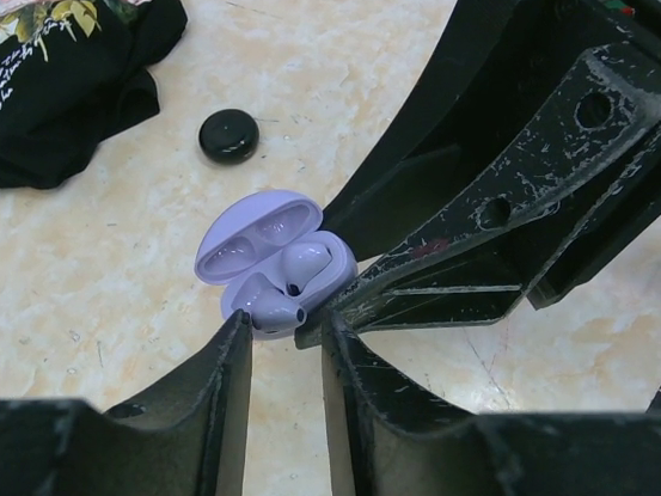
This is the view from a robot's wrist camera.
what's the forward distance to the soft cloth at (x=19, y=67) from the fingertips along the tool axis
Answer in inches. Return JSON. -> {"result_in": 10.2}
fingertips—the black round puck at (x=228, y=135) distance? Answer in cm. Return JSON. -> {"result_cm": 25.0}
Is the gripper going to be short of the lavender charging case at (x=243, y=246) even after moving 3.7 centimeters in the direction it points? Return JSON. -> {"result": false}
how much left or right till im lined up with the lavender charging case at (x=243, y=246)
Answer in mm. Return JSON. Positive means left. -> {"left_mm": 15}
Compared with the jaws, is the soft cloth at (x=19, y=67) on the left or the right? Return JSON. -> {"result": "left"}
